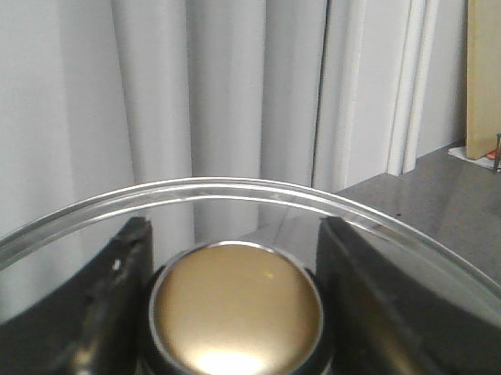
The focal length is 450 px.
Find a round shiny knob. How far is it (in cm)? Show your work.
Position in the image: (237, 312)
Edges: (149, 310), (322, 310)
Span in pixels = 322 − 149 = 173 px
Real span ≈ 3.7 cm
Distance from the camera = focal length × real span ÷ span in pixels = 450 × 3.7 ÷ 173 = 9.6 cm
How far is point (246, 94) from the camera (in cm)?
59.0
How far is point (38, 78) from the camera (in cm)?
40.3
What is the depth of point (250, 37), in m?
0.565
